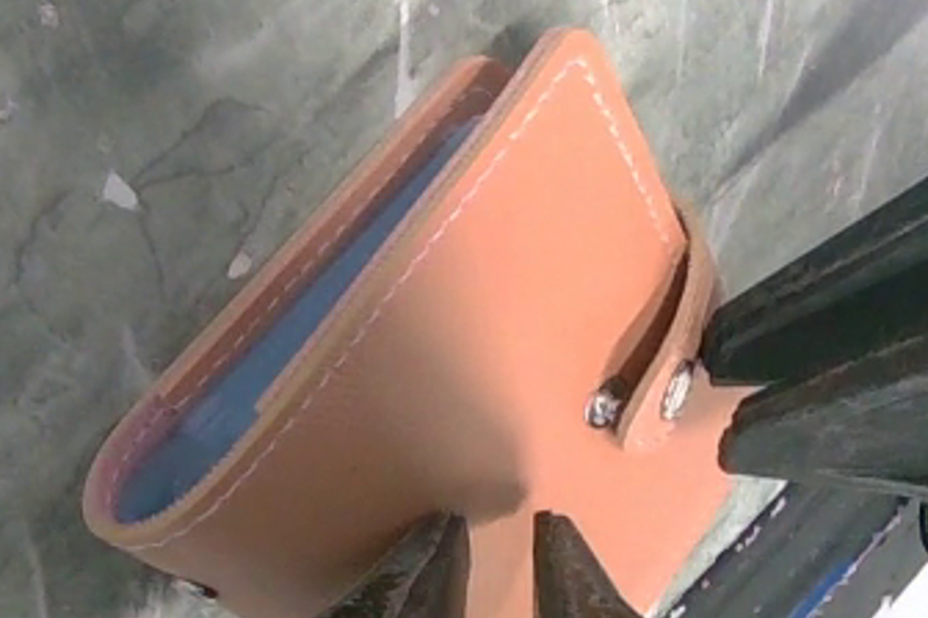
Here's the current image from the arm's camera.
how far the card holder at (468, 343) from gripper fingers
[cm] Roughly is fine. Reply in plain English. I estimate 3 cm.
